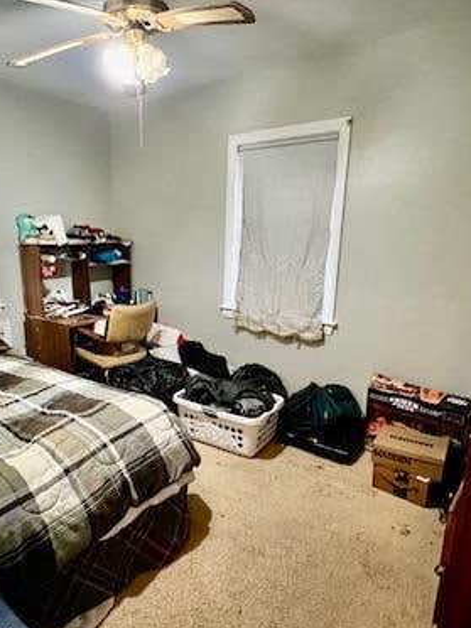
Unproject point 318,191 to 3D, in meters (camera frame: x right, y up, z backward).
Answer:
(0.53, 0.80, -2.94)

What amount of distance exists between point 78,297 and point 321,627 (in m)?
3.00

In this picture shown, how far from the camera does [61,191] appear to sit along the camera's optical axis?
3458 mm

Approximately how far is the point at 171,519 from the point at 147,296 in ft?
7.65

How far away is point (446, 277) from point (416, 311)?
255 mm

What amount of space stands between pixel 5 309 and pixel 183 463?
2.23m

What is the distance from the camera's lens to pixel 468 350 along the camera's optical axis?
260 centimetres

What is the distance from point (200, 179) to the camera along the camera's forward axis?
11.2 ft

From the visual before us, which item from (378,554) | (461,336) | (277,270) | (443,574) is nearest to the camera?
(443,574)

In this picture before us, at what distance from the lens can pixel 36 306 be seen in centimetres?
325

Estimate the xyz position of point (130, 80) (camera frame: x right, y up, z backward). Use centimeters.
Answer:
(-47, 101, -185)

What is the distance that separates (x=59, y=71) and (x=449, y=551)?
132 inches

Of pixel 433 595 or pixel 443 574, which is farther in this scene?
pixel 433 595

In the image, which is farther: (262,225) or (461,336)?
(262,225)

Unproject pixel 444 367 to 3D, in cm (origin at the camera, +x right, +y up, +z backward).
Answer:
(124, -34, -268)

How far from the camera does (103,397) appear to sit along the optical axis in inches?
74.3

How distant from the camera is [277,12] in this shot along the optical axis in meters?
2.27

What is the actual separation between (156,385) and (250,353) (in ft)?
2.71

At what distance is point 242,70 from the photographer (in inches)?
119

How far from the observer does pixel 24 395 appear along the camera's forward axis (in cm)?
189

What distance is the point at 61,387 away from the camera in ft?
6.56

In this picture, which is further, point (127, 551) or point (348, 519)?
point (348, 519)

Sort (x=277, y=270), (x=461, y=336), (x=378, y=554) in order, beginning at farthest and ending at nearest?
(x=277, y=270) → (x=461, y=336) → (x=378, y=554)
